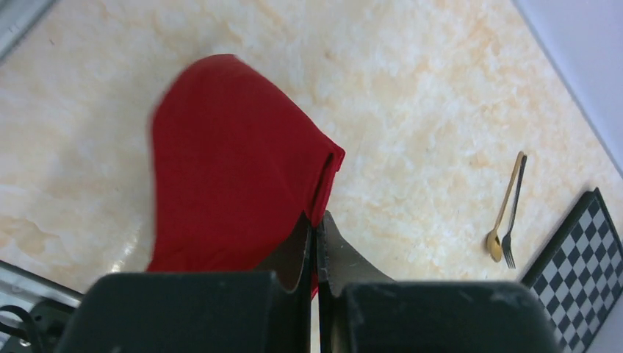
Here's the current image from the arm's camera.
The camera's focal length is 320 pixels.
1. Report the depth value at the point at column 150, row 167.
I'd say 13.6 inches.
2. Give the 3D distance separating the point at column 33, row 137 and the point at column 26, row 273.
Looks like 5.3 inches.
3. Determine whether the point at column 76, row 132 or the point at column 483, row 187 is closer to the camera.
the point at column 76, row 132
4. What's the distance from my viewpoint to the point at column 272, row 34?
14.9 inches from the camera.
